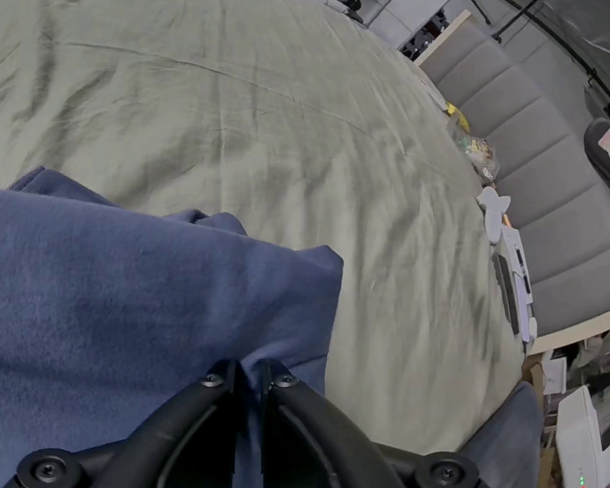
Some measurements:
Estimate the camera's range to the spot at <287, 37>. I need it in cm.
The spot at <287, 37> sits about 33.2cm away.

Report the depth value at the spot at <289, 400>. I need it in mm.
That's 75mm.

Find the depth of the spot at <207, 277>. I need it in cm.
It's about 10.2cm away.

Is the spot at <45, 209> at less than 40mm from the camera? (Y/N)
N

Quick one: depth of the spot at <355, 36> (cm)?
Its depth is about 60.0cm.

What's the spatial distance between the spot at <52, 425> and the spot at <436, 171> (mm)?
Straight line: 518mm.

